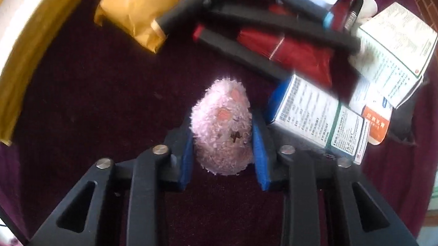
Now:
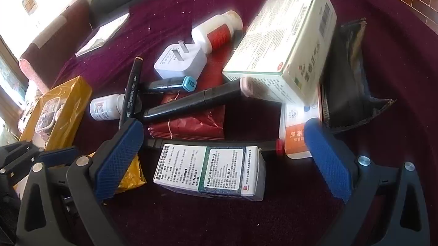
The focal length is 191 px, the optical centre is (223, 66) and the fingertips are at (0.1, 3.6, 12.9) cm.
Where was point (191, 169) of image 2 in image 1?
[323, 121]
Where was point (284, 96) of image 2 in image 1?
[392, 88]
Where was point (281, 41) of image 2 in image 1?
[415, 51]
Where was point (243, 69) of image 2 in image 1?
[386, 46]
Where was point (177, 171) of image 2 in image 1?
[307, 118]
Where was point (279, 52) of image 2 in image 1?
[415, 59]
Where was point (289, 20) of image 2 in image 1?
[419, 40]
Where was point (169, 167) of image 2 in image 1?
[300, 108]
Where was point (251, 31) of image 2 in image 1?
[386, 16]
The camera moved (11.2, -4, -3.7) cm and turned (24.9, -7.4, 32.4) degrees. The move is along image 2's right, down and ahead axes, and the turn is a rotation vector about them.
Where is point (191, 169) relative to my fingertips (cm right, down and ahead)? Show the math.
Same point in image 1: (323, 121)
Lens distortion: too large to triangulate
Depth by eye ~ 11.3 cm
Right of the camera ~ -2.1 cm
Down from the camera ~ 6.9 cm
From the fingertips = (right, down, depth) - fingertips = (-2.1, 6.9, 11.3) - (0.1, 3.6, 12.9) = (-2.2, 3.3, -1.6) cm
Between the fingers? no
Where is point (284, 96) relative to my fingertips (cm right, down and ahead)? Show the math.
Same point in image 1: (392, 88)
Lens distortion: too large to triangulate
Depth by eye ~ 12.7 cm
Right of the camera ~ 4.3 cm
Down from the camera ~ 2.1 cm
From the fingertips = (right, down, depth) - fingertips = (4.3, 2.1, 12.7) - (0.1, 3.6, 12.9) = (4.2, -1.5, -0.2) cm
Between the fingers? maybe
